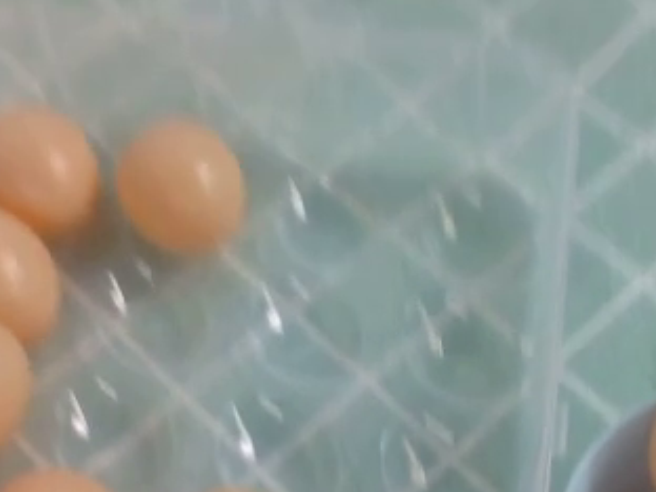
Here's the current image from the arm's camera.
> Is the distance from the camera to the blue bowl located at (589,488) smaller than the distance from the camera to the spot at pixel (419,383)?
yep
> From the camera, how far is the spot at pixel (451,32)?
523 millimeters
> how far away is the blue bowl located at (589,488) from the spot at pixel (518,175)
156 millimeters
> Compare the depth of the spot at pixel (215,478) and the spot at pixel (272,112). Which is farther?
the spot at pixel (272,112)
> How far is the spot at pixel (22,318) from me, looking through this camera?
421 millimeters
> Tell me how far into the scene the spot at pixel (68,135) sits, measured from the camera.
466 millimeters
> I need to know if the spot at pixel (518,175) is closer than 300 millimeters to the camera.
nope
